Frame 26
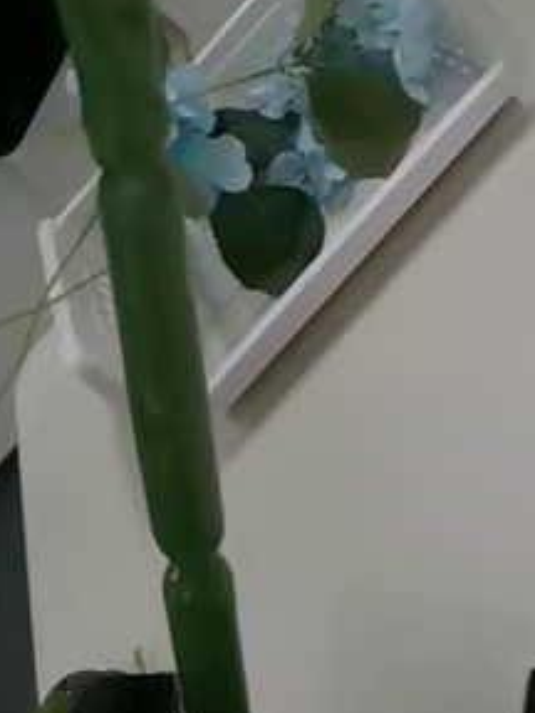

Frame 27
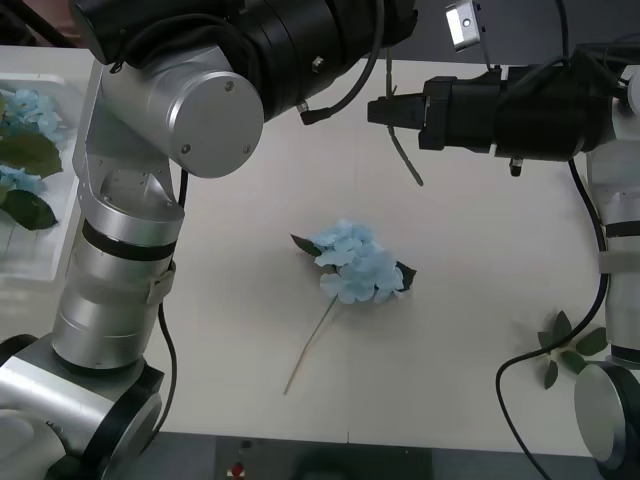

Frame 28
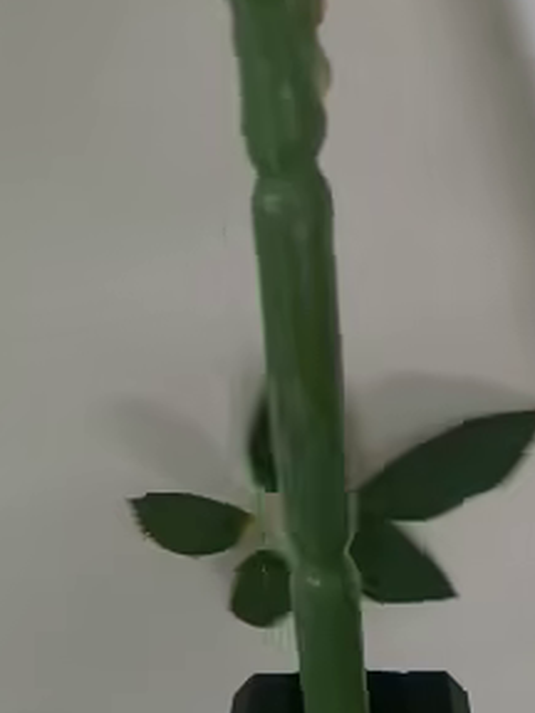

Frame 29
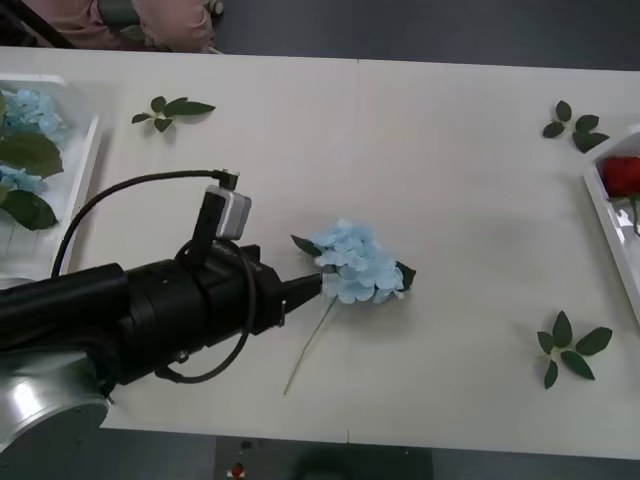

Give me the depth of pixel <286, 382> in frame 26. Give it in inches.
26.9

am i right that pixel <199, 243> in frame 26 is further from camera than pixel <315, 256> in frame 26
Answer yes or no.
yes

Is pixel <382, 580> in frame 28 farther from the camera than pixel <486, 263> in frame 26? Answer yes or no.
no

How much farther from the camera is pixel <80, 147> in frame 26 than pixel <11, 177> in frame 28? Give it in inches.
81.2

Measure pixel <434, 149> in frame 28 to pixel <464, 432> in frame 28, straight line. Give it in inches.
4.0

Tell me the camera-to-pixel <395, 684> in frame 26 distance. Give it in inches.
19.2

